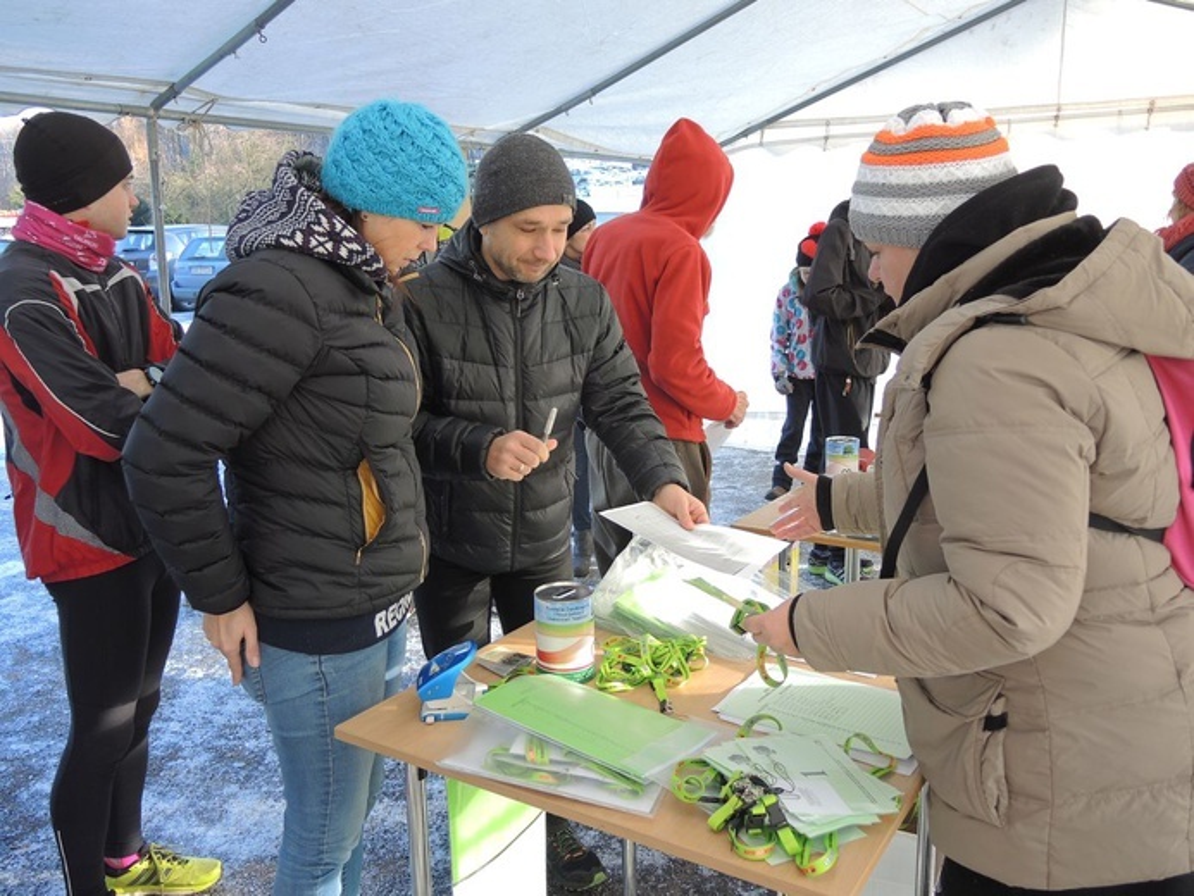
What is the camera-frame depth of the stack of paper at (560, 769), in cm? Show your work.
Edge pixels: (463, 741), (661, 793)
Real size across the line of sight ~ 27.4 cm
Size in pixels = sqrt((661 - 463)**2 + (793 - 741)**2) = 205 px
Focal length ~ 900 px
Depth = focal length * real size / size in pixels = 900 * 27.4 / 205 = 120.3 cm
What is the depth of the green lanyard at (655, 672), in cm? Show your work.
Edge pixels: (598, 663), (707, 663)
Real size across the line of sight ~ 18.5 cm
Size in pixels = 707 - 598 = 109 px
Depth = focal length * real size / size in pixels = 900 * 18.5 / 109 = 152.8 cm
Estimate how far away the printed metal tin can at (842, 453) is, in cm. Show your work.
Edge pixels: (839, 435), (839, 474)
Real size across the line of sight ~ 11.6 cm
Size in pixels = 474 - 435 = 39 px
Depth = focal length * real size / size in pixels = 900 * 11.6 / 39 = 267.7 cm
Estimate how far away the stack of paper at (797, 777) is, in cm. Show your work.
Edge pixels: (702, 754), (899, 810)
Real size across the line of sight ~ 26.5 cm
Size in pixels = sqrt((899 - 702)**2 + (810 - 754)**2) = 205 px
Depth = focal length * real size / size in pixels = 900 * 26.5 / 205 = 116.3 cm
